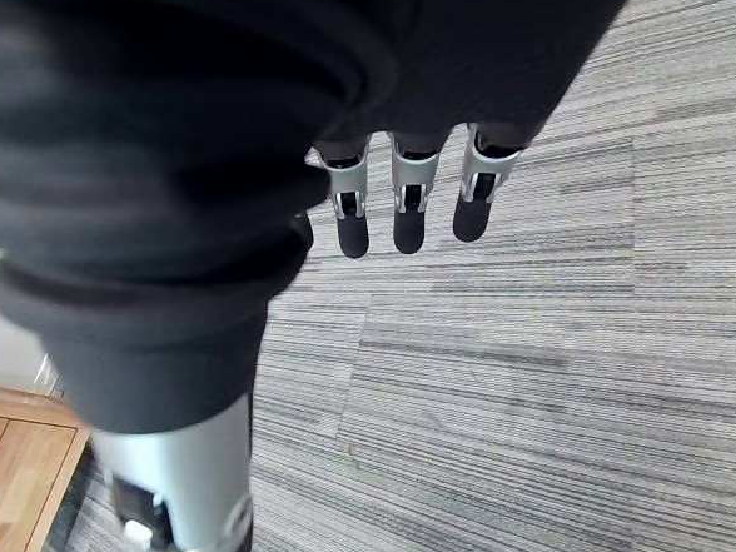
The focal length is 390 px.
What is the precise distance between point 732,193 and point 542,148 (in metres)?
0.264

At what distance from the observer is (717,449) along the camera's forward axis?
1.379 feet

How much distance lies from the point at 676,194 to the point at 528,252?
0.190m

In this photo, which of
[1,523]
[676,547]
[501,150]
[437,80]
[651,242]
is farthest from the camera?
[1,523]

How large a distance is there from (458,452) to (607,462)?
17.3cm

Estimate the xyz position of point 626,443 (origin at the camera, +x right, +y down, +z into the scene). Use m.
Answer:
(0.295, 0.193, 0.460)

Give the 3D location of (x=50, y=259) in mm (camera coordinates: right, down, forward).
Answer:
(-40, -2, 48)

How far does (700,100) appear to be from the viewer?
589 mm

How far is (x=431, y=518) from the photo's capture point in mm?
519

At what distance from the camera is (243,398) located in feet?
0.221

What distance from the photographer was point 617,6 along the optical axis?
6.6 centimetres

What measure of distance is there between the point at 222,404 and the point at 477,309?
597 mm

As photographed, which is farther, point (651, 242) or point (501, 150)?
point (651, 242)

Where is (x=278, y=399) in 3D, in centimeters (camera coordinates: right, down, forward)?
(-17.7, 24.6, 75.9)

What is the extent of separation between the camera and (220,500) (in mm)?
69

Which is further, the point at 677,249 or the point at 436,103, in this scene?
the point at 677,249

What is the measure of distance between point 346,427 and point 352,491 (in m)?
0.098

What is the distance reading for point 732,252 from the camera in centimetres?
49.5

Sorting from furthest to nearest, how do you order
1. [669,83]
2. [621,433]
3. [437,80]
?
[669,83] > [621,433] > [437,80]

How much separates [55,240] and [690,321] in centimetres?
60.9

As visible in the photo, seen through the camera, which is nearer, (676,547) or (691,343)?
(676,547)

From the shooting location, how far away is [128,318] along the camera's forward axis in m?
0.050

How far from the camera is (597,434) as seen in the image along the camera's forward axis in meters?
0.477
